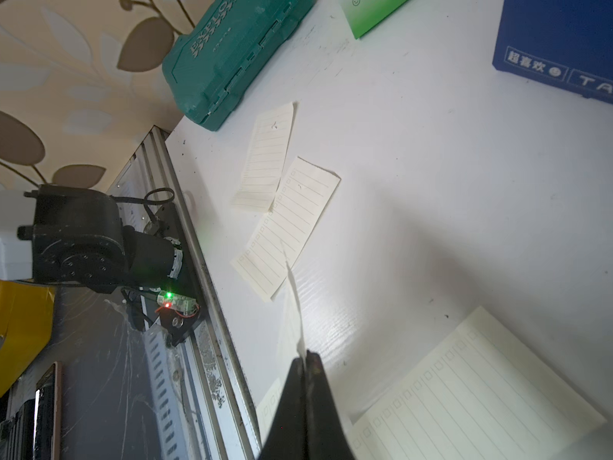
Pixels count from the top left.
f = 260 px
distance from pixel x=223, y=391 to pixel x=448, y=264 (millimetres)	244
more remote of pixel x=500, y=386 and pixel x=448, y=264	pixel x=448, y=264
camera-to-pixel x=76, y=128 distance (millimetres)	471
